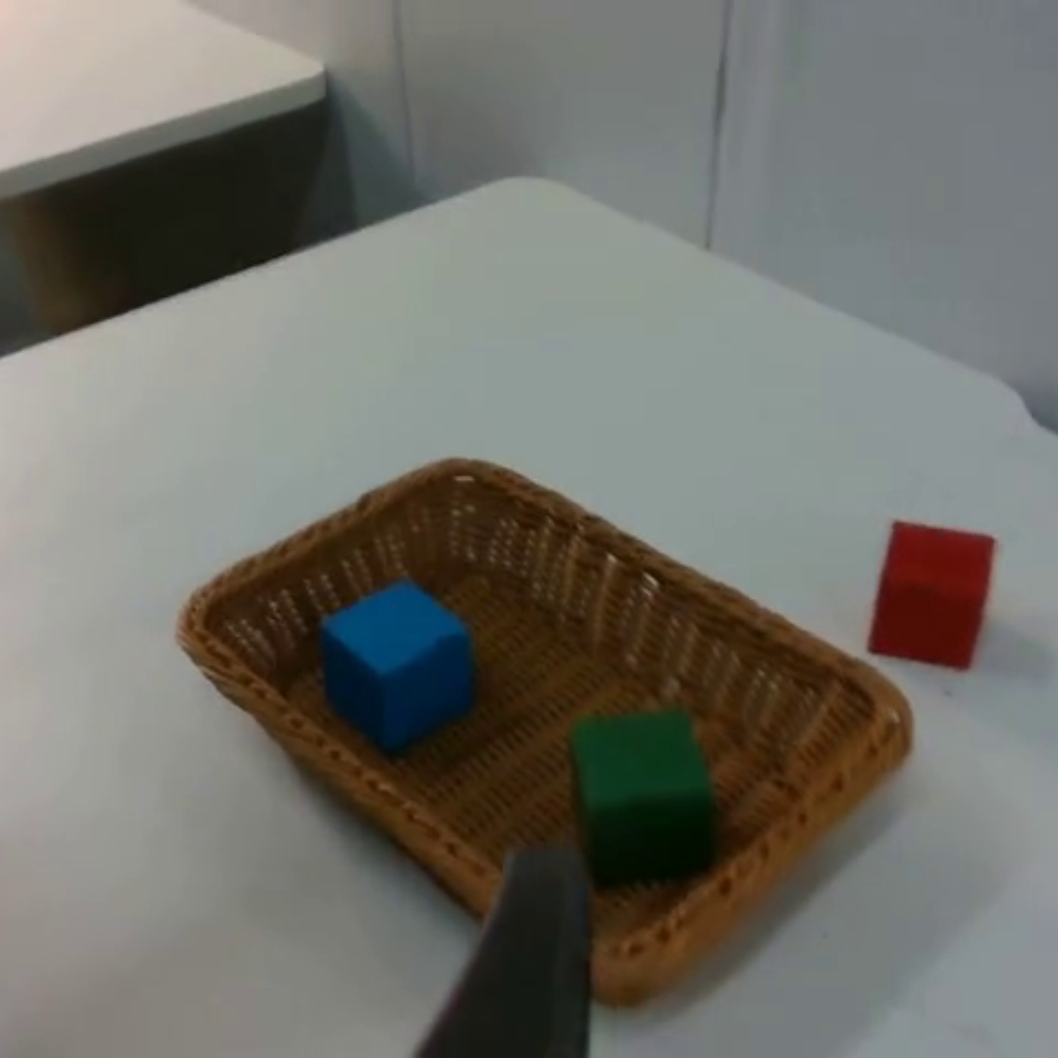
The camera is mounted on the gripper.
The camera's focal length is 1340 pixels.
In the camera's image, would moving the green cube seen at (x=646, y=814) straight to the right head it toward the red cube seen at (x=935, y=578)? yes
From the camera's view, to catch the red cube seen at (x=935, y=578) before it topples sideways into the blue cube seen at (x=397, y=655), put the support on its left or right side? left
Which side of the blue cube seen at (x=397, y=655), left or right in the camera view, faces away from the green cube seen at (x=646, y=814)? left
